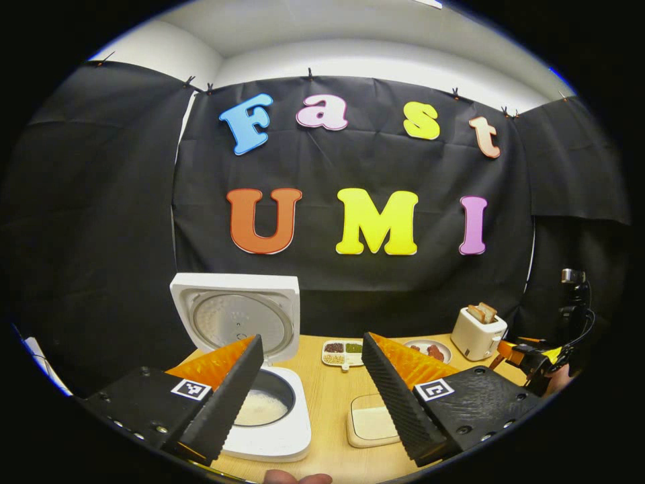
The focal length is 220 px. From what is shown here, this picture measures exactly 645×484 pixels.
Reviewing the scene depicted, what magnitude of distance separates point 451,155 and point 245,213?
0.937m

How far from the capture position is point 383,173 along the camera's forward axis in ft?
2.629

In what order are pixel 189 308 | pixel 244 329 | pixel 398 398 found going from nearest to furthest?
pixel 398 398, pixel 189 308, pixel 244 329

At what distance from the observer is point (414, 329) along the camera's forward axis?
80.3 centimetres

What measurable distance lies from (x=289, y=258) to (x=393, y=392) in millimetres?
787

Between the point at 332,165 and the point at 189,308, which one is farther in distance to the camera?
the point at 332,165

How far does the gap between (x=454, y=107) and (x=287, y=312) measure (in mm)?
1242

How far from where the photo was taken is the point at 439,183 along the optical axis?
783 mm

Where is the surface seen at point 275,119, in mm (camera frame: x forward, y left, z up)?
(784, 206, 608)

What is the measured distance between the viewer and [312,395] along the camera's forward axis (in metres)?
0.411

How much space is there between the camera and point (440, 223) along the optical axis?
0.790 m

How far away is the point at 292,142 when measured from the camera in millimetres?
801

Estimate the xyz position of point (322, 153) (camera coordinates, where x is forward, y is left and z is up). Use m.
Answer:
(0.805, 0.001, 0.408)

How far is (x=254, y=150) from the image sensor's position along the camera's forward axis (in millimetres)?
809

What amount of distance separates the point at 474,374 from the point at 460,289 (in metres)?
0.890

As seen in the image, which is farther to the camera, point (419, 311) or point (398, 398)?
point (419, 311)

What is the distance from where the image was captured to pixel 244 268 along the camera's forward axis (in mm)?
847
